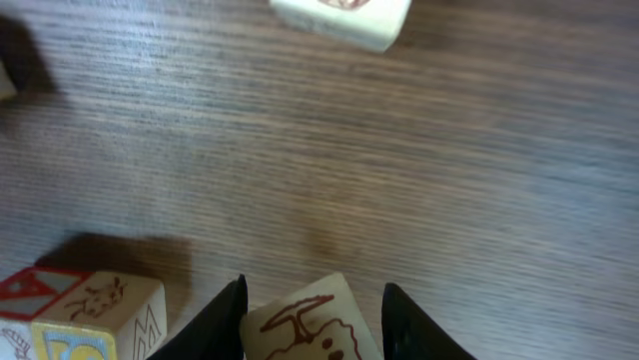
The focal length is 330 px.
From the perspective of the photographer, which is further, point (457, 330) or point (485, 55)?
point (457, 330)

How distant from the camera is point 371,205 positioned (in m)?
0.11

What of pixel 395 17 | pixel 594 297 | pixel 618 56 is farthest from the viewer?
pixel 594 297

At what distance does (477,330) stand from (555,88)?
91mm

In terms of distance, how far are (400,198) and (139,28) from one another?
10.4 cm

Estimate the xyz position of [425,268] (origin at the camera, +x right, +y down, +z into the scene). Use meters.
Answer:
(0.040, 0.033, 0.119)

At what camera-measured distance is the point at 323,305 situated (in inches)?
3.30

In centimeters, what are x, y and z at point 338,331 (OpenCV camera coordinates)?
(0.6, 3.8, 8.1)

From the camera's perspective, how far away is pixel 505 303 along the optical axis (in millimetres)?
120

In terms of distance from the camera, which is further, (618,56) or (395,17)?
(618,56)

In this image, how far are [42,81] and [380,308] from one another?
5.86 inches

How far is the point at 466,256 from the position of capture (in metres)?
0.12

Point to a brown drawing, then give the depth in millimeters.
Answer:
[301,310], 83 millimeters

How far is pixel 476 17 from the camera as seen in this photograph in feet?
0.31

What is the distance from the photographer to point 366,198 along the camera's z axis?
11.4 centimetres

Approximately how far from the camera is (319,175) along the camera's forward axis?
113mm

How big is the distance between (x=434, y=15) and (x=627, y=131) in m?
0.07

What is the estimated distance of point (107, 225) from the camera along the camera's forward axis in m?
0.13
